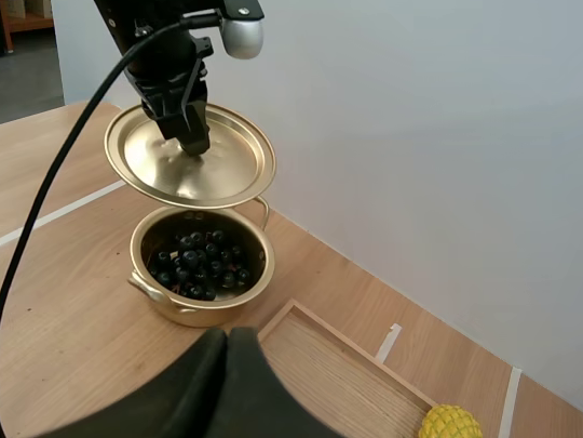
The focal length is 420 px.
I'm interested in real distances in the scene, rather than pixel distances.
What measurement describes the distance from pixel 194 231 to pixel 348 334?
0.239 metres

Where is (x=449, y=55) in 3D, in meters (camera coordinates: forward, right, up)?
(0.446, 0.165, 0.171)

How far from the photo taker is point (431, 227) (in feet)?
1.795

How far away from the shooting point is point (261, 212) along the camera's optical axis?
67.0 centimetres

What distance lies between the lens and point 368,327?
0.557 meters

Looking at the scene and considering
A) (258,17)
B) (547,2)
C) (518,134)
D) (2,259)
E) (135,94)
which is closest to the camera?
(258,17)

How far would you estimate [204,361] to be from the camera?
0.291ft

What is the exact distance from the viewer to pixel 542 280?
502 mm

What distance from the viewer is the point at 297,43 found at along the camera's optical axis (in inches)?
20.83

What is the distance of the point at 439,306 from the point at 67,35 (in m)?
0.788

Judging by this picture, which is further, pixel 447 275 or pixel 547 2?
pixel 447 275

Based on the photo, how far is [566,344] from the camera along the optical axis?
0.521 m

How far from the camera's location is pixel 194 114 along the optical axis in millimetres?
348

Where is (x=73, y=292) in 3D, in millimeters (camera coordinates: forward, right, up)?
(472, -252, -85)

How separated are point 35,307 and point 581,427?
2.214 feet

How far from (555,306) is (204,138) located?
1.486 ft

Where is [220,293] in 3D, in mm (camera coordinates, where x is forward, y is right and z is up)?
(517, -88, -93)

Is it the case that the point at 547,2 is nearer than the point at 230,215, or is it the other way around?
the point at 547,2

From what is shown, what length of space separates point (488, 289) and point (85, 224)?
0.537 meters

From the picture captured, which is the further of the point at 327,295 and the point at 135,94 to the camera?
the point at 135,94

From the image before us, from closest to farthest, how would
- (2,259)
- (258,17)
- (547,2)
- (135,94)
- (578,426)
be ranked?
(258,17), (547,2), (2,259), (578,426), (135,94)

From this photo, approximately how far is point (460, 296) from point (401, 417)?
19.2 centimetres

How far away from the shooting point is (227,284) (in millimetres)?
519
